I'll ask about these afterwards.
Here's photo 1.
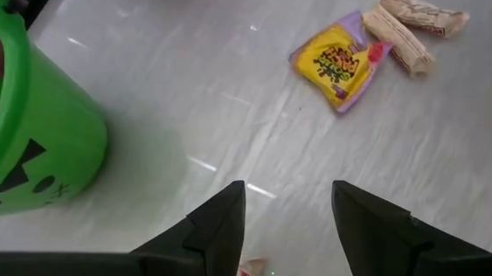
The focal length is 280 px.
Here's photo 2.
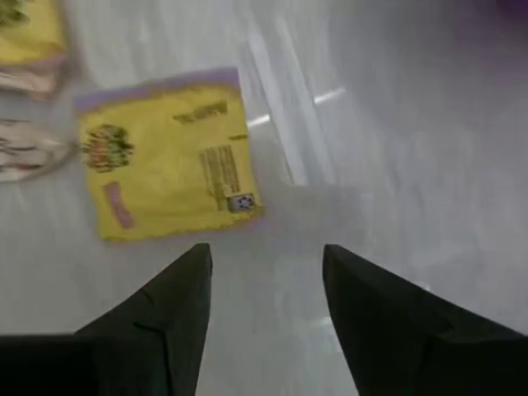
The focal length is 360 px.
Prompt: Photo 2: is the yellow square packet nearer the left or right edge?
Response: left

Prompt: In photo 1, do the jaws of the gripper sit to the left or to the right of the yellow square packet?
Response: left

